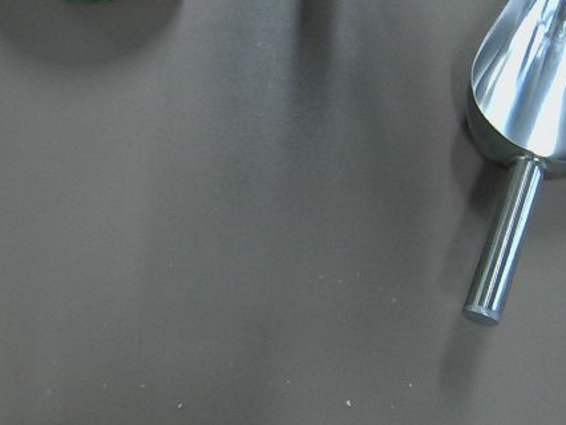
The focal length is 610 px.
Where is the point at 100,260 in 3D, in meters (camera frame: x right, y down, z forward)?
(-0.111, 0.029, 0.367)

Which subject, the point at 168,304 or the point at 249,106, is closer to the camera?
the point at 168,304

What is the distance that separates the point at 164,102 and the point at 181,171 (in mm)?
48

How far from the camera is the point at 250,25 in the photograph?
1.336 feet

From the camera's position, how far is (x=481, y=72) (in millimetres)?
361

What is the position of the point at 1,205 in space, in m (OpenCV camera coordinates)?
(-0.174, -0.005, 0.374)

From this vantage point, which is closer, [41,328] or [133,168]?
[41,328]

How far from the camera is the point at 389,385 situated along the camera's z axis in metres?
0.353

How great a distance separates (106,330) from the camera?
14.05 inches

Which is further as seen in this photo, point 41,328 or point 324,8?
point 324,8

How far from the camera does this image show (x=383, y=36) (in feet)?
1.334

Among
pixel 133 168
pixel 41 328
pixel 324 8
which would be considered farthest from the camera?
pixel 324 8

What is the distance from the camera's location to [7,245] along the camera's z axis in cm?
36.8

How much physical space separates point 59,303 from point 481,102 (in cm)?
27.1

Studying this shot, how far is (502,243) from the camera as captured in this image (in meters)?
0.321

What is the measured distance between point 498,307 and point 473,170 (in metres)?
0.105

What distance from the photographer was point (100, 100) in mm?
392

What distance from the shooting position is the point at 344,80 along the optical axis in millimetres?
399

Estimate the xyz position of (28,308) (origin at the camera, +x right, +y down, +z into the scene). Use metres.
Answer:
(-0.153, 0.058, 0.359)

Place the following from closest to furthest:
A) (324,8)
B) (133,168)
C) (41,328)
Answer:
(41,328), (133,168), (324,8)

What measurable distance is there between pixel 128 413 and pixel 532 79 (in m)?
0.307

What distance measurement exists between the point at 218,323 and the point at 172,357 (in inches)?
1.33

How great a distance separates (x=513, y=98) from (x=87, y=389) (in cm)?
30.0
